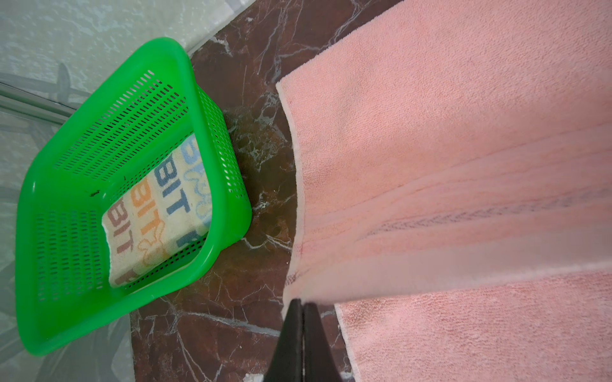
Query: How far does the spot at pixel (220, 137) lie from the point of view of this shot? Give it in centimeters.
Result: 26.1
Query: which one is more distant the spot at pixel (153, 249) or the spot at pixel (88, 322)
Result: spot at pixel (153, 249)
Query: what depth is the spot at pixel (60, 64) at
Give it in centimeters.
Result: 35.8
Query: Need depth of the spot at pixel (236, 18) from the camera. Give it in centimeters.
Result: 33.9
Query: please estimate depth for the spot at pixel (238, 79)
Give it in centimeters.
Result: 32.3
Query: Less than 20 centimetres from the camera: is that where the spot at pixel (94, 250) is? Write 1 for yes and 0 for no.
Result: 0
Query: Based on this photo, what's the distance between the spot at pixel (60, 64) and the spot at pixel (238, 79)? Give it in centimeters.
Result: 31.3
